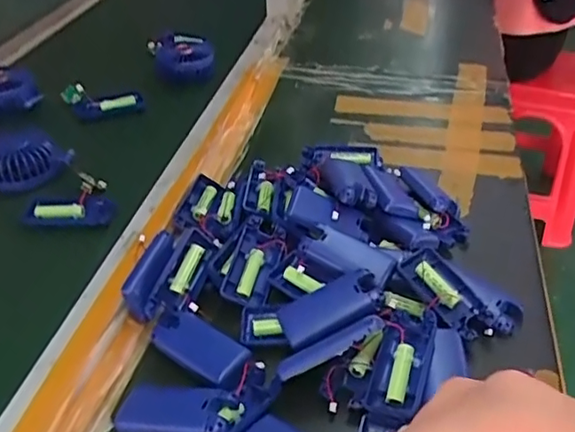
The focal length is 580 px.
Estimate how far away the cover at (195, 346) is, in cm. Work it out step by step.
Edges: (156, 325), (240, 376)
Real size ≈ 8.8 cm
Size in the image = √((240 - 156)² + (376 - 325)²) = 98 px
Distance = focal length × real size / size in the image = 580 × 8.8 / 98 = 52.1 cm
